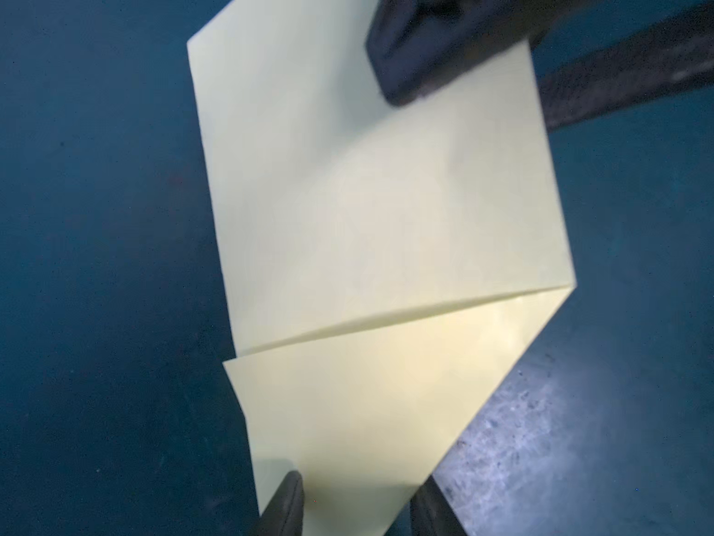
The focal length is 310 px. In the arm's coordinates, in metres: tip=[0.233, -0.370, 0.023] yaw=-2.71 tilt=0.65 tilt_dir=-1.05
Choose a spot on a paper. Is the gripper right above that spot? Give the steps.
Paper: pixel (393, 234)
Where the gripper would land: (354, 466)
Error right in the picture ~ 0.012 m
Error up in the picture ~ 0.062 m
Picture right, in the arm's axes = (cos(yaw), sin(yaw)) = (cos(-2.71), sin(-2.71)) = (-0.908, -0.418)
Picture up, in the arm's axes = (-sin(yaw), cos(yaw)) = (0.418, -0.908)
Move = error right * picture right + error up * picture up = 0.012 * (-0.908, -0.418) + 0.062 * (0.418, -0.908) = (0.015, -0.061) m
Target = tip + move = (0.233, -0.370) + (0.015, -0.061) = (0.248, -0.431) m
Length of the move = sqrt(0.015**2 + (-0.061)**2) = 0.063 m
Lined up (within 0.02 m)? 0.063 >= 0.02, so no
